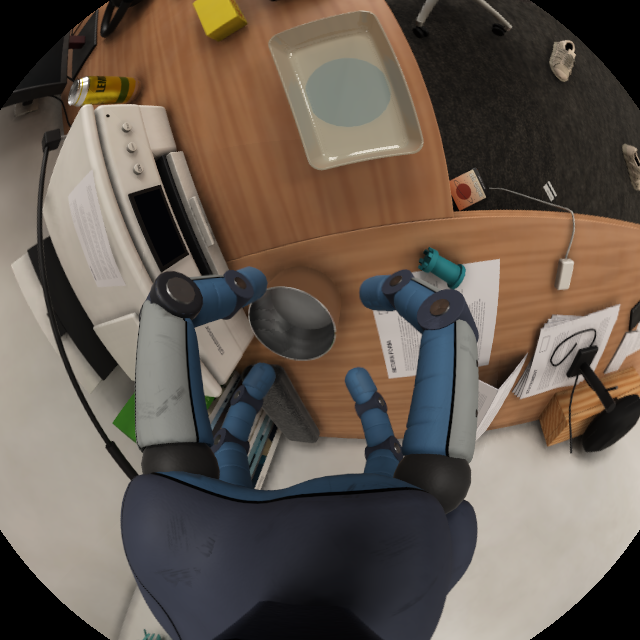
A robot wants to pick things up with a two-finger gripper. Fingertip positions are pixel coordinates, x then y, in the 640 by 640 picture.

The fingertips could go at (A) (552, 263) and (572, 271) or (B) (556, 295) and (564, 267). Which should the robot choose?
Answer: A

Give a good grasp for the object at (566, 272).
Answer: [[561, 244], [563, 292]]

